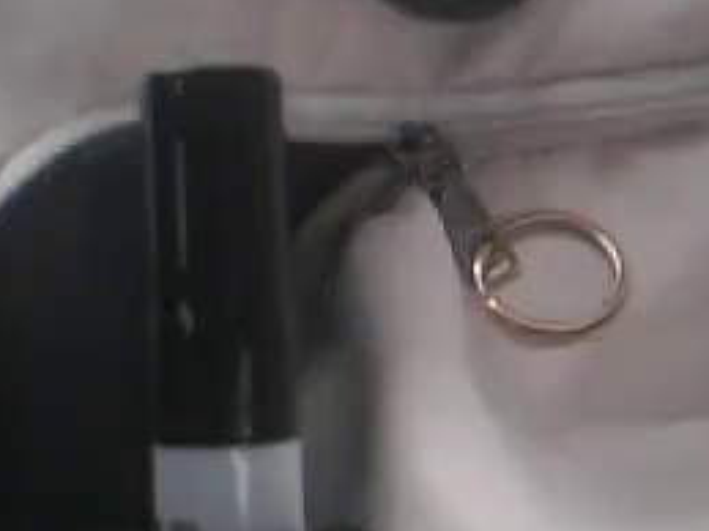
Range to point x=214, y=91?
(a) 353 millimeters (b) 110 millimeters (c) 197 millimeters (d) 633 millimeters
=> (b)
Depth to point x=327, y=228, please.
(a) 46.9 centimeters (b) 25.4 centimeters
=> (b)
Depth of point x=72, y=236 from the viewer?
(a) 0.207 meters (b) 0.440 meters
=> (a)
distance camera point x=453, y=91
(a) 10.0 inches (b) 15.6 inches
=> (a)
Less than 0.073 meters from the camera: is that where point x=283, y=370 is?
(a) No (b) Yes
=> (a)
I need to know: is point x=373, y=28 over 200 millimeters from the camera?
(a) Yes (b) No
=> (a)
